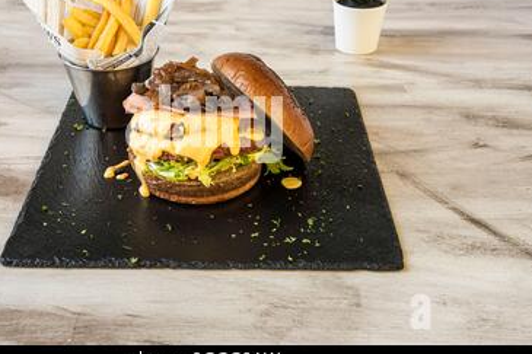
> i need the depth for the top bun @ [267, 86]
In cm, please. Format: JSON
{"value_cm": 94.4}
> the melted cheddar cheese or the spot at pixel [435, 111] nearer to camera
Format: JSON
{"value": "melted cheddar cheese"}
> Depth of the bottom bun @ [204, 193] from the viewer (cm)? Format: JSON
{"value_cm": 92.1}
> If you measured straight from the top bun @ [267, 86] to the burger @ [212, 128] with a ruler, what would you get (cm)? Format: JSON
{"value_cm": 7.4}
> Which is farther away in this picture, the spot at pixel [172, 252] or the spot at pixel [193, 53]? Format: JSON
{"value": "spot at pixel [193, 53]"}
> is the camera less than 150 cm away from the burger
Format: JSON
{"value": true}
> Estimate how far from the lens the spot at pixel [359, 222] is. In cm, please. Format: JSON
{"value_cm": 90.3}
